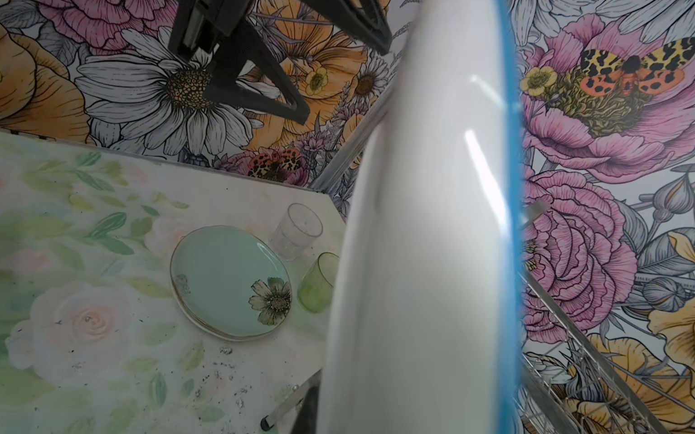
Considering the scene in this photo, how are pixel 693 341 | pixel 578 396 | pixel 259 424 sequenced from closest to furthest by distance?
pixel 259 424, pixel 693 341, pixel 578 396

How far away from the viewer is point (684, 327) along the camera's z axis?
0.489 metres

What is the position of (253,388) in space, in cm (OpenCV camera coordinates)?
(-13.4, 22.9, 42.4)

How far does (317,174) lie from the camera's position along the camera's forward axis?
3.169 feet

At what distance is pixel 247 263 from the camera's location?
543 mm

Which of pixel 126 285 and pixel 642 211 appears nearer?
pixel 126 285

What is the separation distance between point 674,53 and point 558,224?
314mm

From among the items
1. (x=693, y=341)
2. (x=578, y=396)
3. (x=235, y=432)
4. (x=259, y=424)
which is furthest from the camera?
(x=578, y=396)

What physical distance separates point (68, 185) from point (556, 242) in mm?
840

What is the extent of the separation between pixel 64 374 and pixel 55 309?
7.3cm

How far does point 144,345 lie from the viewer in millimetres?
371

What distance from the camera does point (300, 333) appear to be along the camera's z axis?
0.544 meters

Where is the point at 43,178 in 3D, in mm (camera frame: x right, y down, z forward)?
(-426, -50, 426)

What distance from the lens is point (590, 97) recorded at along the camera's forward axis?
1.956ft

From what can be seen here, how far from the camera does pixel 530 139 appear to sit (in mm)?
653

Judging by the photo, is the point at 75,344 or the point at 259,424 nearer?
the point at 75,344

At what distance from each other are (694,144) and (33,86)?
1045 millimetres

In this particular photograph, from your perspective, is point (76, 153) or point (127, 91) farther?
point (127, 91)

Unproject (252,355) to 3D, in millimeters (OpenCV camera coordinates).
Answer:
(-145, 198, 457)

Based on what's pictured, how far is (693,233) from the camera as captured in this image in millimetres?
495

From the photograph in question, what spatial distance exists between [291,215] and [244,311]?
0.618 ft

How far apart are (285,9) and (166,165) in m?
0.354

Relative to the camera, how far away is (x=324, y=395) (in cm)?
7.0
